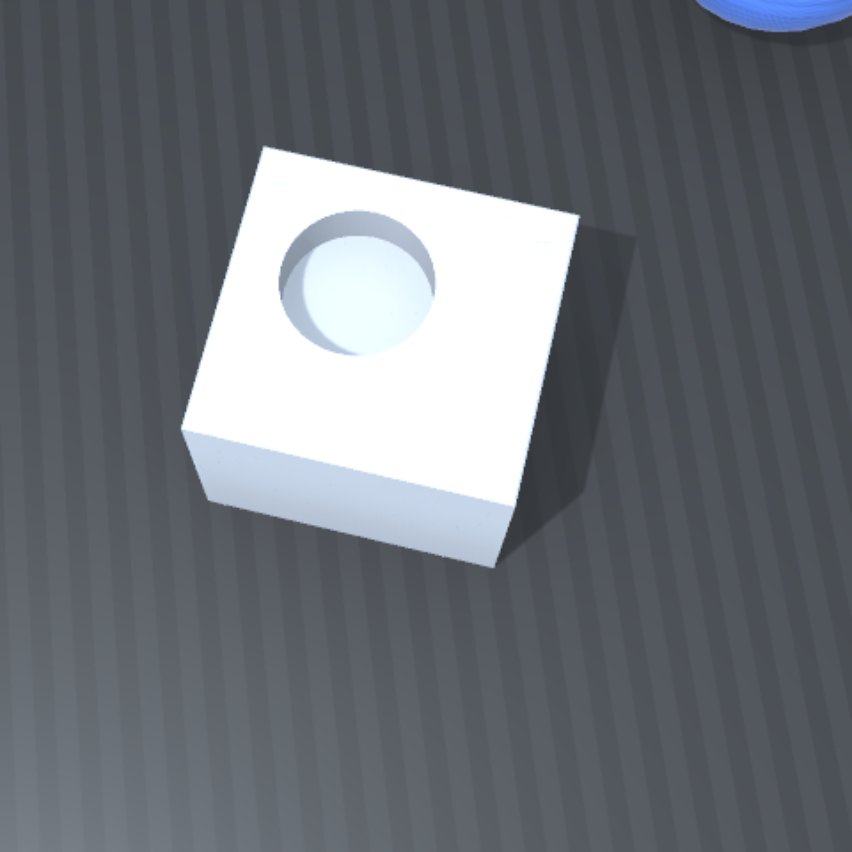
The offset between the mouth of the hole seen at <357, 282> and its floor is 1.2 cm.
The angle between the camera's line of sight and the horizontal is 72°.
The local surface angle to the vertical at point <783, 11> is 4°.
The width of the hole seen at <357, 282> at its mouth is 3.2 cm.
